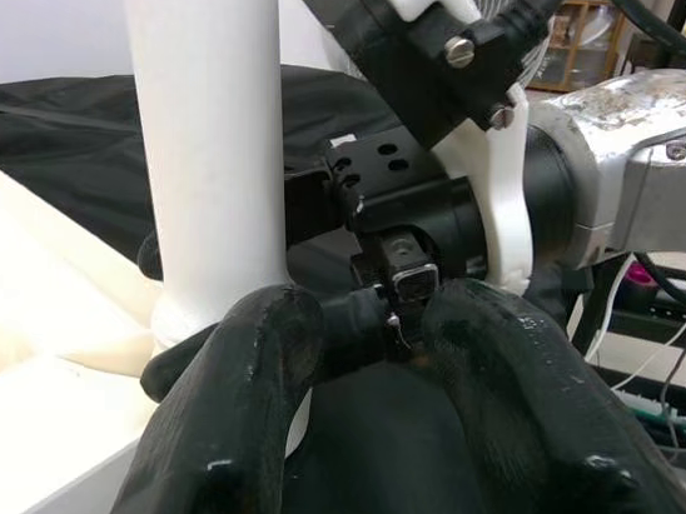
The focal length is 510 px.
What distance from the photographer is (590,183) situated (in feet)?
0.508

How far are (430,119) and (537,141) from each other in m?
0.053

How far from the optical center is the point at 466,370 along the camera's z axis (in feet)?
0.261

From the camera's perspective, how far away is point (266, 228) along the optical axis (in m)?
0.155

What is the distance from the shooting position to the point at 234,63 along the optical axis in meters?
0.131

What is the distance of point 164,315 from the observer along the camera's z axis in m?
0.166

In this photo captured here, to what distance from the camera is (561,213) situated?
6.28 inches

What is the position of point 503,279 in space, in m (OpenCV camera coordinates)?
(0.047, 0.007, 0.149)

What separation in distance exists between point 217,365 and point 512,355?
3.9 centimetres

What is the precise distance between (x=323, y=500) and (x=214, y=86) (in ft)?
0.550

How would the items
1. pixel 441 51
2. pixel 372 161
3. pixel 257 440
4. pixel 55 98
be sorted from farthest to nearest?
1. pixel 55 98
2. pixel 372 161
3. pixel 441 51
4. pixel 257 440

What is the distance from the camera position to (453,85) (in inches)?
4.64

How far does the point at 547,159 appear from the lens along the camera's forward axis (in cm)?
15.9

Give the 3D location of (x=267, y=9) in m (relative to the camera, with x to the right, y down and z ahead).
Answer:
(-0.019, -0.063, 0.131)

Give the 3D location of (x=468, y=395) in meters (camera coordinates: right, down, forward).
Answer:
(0.019, 0.022, 0.079)

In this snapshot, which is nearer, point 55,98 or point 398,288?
point 398,288

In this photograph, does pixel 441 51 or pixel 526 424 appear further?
pixel 441 51

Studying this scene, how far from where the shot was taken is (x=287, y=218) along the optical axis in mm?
172

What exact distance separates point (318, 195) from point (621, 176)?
0.304ft

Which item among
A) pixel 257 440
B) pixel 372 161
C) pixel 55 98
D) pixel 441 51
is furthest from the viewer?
pixel 55 98

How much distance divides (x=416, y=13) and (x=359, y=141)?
0.057 metres

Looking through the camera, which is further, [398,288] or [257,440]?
[398,288]

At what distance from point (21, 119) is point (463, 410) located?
0.614 meters
